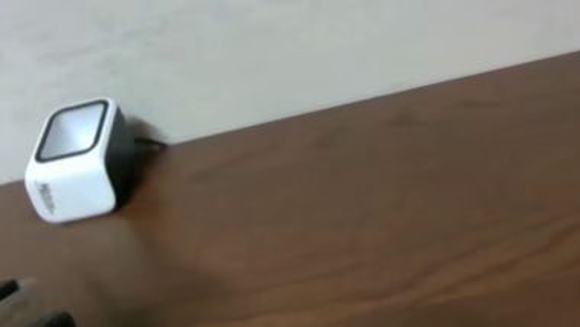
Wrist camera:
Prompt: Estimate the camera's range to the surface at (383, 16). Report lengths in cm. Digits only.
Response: 55

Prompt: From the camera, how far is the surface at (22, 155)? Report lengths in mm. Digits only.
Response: 643

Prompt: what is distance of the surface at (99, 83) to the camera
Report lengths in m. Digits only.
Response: 0.59

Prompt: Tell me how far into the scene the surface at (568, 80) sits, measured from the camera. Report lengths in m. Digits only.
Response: 0.53

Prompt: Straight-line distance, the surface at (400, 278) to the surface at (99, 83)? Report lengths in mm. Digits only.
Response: 428

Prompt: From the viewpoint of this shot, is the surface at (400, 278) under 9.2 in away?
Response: nope

